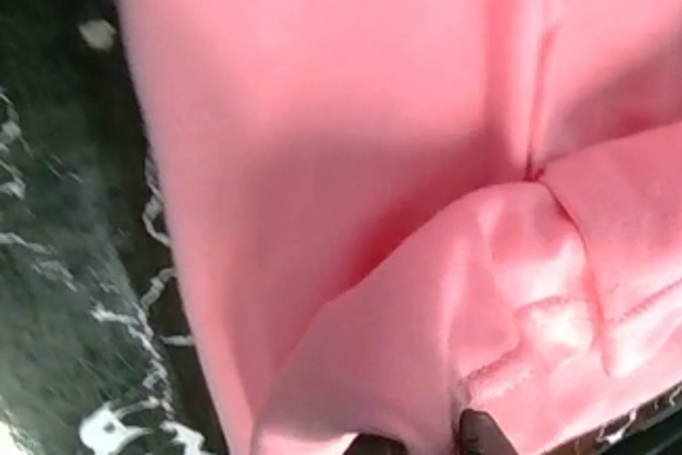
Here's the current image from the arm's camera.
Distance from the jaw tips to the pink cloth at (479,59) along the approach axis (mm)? 59
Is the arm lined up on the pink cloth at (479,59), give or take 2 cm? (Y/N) N
